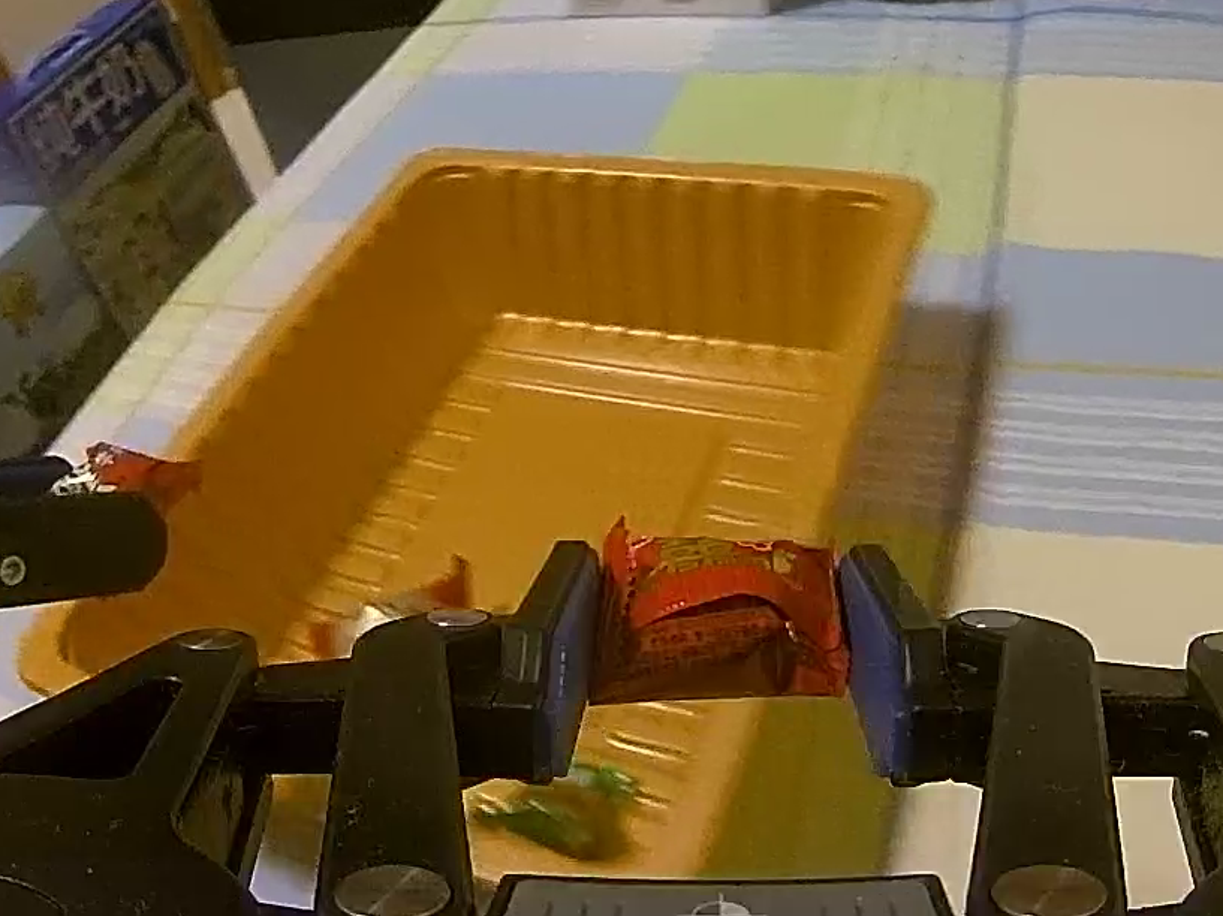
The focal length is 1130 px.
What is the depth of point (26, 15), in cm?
121.2
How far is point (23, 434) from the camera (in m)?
0.780
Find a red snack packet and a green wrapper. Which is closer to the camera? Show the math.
Red snack packet: at (722, 606), depth ≈ 13.3 cm
Green wrapper: at (571, 808), depth ≈ 27.6 cm
Comparison: 13.3 < 27.6
Closer to the camera: red snack packet
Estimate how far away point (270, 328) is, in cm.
37.6
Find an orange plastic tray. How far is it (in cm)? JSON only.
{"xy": [660, 201], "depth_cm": 41.9}
